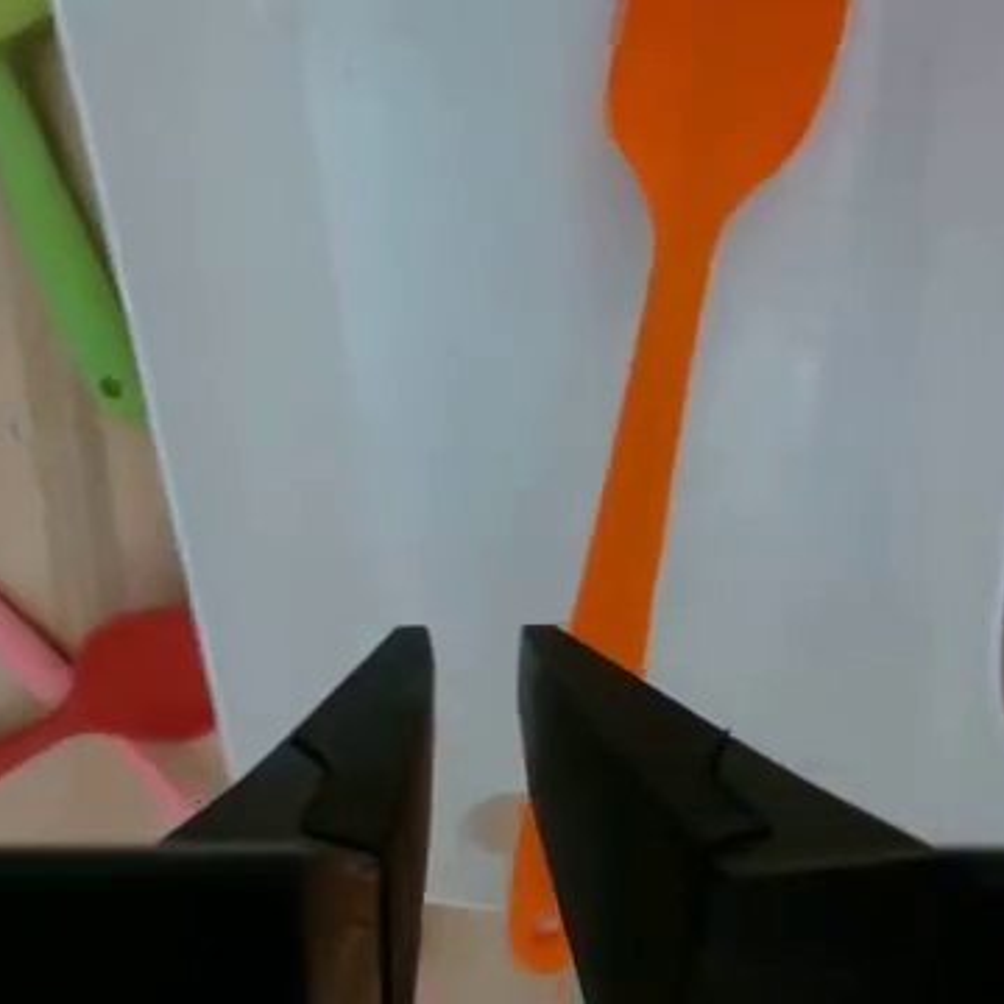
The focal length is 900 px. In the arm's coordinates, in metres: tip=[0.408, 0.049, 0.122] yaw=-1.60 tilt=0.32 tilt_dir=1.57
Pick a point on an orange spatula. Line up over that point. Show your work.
Orange spatula: pixel (673, 333)
Going straight down, the gripper lands at: (582, 418)
Error right in the image ≈ 0.018 m
Error up in the image ≈ 0.028 m
Image right, in the arm's axes = (cos(yaw), sin(yaw)) = (cos(-1.60), sin(-1.60)) = (-0.029, -1.000)
Image up, in the arm's axes = (-sin(yaw), cos(yaw)) = (1.000, -0.029)
Move = error right × image right + error up × image up = 0.018 × (-0.029, -1.000) + 0.028 × (1.000, -0.029) = (0.027, -0.019) m
Goal = tip + move = (0.408, 0.049) + (0.027, -0.019) = (0.435, 0.030) m
Distance to move = √(0.027² + (-0.019)²) = 0.033 m
Lined up before moving (within 0.02 m)? 0.033 ≥ 0.02, so no
